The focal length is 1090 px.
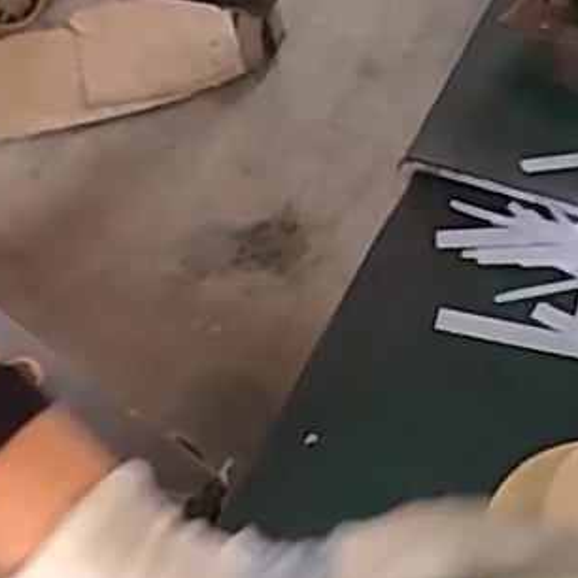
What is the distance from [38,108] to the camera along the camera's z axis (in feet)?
6.66

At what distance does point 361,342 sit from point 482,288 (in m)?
0.09

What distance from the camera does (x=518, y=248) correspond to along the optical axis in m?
0.70

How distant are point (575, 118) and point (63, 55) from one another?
1538mm

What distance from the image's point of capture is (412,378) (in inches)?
25.37

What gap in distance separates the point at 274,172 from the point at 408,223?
115.0 cm

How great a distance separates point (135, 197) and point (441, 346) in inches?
51.79

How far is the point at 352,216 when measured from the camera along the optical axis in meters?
1.78

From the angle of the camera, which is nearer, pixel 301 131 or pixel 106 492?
pixel 106 492

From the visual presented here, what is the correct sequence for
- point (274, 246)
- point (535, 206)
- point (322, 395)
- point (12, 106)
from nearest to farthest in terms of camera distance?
point (322, 395), point (535, 206), point (274, 246), point (12, 106)

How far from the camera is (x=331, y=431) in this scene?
2.023 feet

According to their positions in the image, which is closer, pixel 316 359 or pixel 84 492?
pixel 84 492

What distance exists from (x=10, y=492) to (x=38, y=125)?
68.68 inches

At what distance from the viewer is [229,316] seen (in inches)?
68.76

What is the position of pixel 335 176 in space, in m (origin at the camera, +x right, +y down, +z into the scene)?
(0.078, -0.190, 1.845)

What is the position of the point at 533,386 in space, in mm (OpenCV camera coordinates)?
(144, 57, 636)

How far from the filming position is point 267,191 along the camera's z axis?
185.1cm

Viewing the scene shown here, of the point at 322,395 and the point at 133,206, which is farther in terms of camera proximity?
the point at 133,206

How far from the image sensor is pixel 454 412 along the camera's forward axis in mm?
629

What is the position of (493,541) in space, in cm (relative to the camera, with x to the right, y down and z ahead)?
(6.4, 7.9, 34.1)

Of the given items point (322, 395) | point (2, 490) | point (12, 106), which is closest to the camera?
point (2, 490)

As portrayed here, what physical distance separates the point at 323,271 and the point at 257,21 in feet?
1.65

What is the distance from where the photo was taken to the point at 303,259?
179.6 cm
